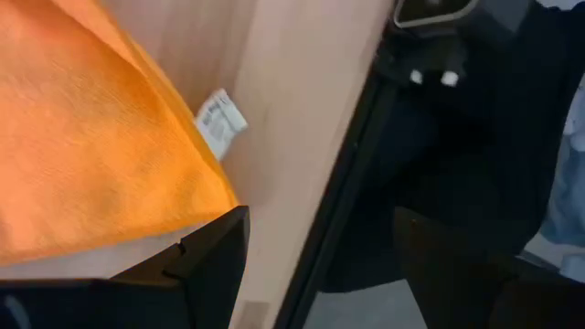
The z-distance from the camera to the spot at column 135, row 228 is 0.14 m.
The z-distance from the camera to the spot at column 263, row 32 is 0.13 m.
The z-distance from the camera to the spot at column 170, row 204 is 0.14 m.
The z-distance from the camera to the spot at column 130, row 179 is 0.13 m.
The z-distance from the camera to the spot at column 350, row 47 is 0.15 m.
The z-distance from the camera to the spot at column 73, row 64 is 0.11 m.
